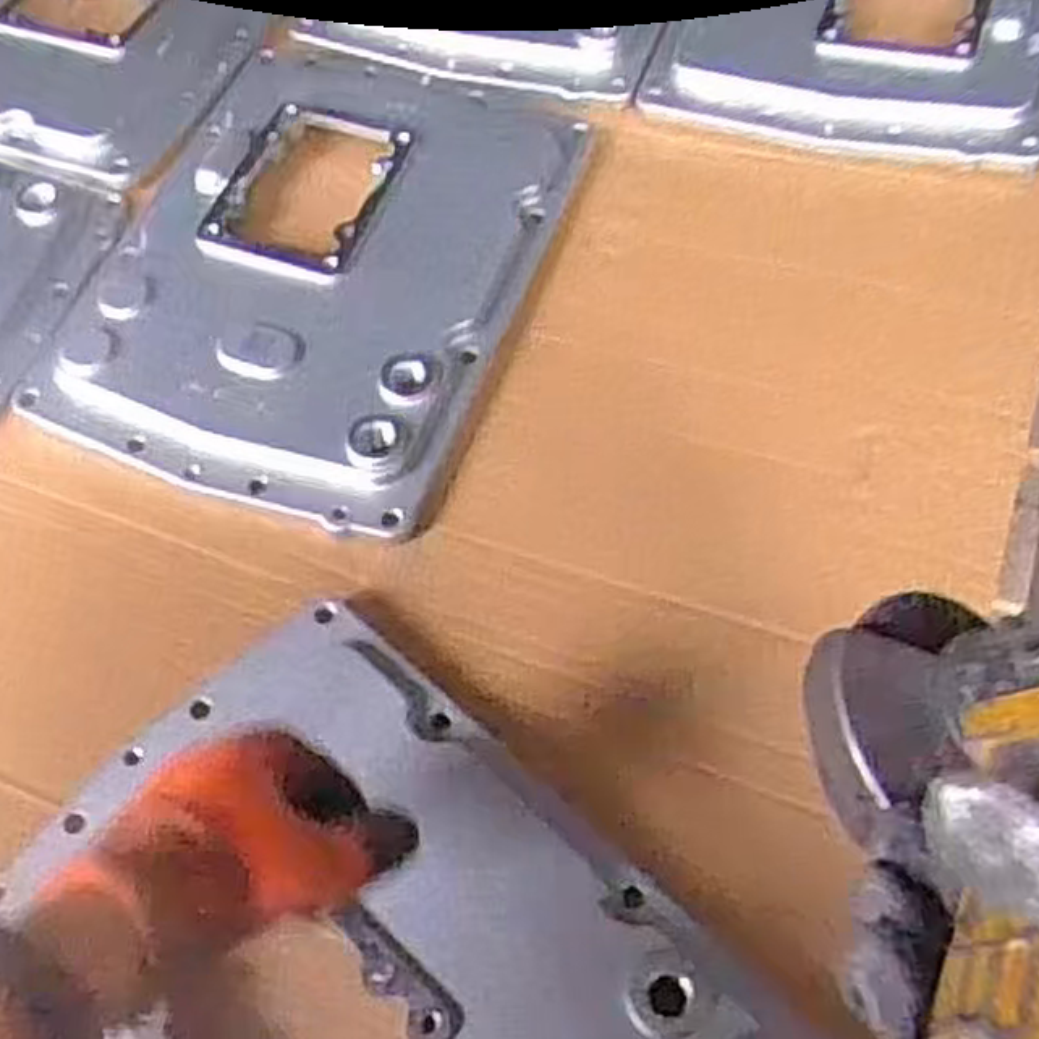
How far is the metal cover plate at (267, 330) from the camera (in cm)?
82.3
